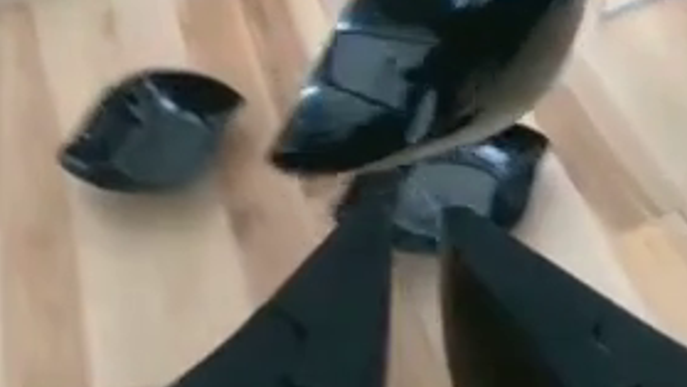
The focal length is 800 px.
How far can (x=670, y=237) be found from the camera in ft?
1.250

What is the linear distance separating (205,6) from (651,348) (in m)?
0.481

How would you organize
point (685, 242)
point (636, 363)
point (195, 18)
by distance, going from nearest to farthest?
point (636, 363) < point (685, 242) < point (195, 18)

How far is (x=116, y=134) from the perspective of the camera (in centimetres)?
44.6

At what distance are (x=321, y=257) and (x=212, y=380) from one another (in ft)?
0.088

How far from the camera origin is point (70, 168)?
44.7cm

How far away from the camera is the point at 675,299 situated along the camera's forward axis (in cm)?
36.7

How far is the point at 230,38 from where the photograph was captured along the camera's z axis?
0.496m

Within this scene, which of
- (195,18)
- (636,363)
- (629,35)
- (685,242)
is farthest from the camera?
(195,18)

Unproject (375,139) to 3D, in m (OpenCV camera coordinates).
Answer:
(0.007, -0.012, 0.180)

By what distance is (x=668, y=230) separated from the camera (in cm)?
38.3

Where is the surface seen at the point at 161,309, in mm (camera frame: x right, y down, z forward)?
(-92, 58, 414)

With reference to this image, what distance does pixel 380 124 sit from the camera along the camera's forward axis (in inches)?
7.12

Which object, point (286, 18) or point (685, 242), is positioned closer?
point (685, 242)

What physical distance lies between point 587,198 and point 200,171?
0.208 metres

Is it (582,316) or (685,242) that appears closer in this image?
(582,316)

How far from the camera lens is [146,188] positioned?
0.439 m

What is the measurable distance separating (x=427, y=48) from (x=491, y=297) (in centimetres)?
11.2

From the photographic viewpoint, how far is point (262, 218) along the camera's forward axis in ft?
1.404

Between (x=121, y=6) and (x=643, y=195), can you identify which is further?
(x=121, y=6)

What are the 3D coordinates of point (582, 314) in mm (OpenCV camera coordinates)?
(22, 11, 75)

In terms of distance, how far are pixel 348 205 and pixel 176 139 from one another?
10.6cm

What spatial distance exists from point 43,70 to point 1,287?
0.151m
